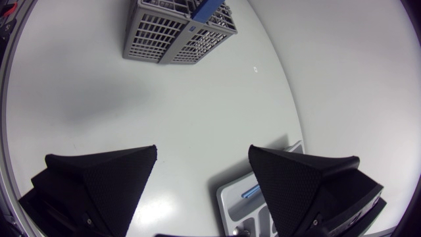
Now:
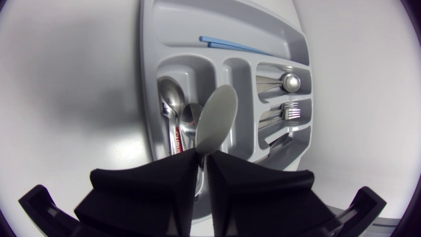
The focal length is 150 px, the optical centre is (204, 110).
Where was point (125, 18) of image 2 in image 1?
[207, 206]
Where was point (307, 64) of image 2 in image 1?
hidden
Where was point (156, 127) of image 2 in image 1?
out of view
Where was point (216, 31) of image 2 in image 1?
[248, 185]
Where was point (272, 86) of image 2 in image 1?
hidden
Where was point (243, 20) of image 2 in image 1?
hidden
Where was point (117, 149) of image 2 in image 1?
out of view
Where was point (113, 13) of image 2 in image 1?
[199, 206]
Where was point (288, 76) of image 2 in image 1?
hidden
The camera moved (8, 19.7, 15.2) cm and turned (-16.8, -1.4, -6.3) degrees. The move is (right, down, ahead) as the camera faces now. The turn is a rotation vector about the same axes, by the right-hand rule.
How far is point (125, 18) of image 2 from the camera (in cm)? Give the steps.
Match in image 1: (207, 206)
Lens distortion: too large to triangulate
Depth by eye ≈ 12.1 cm
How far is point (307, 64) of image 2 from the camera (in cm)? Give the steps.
Match in image 1: hidden, so can't triangulate
Depth by eye ≈ 27.7 cm
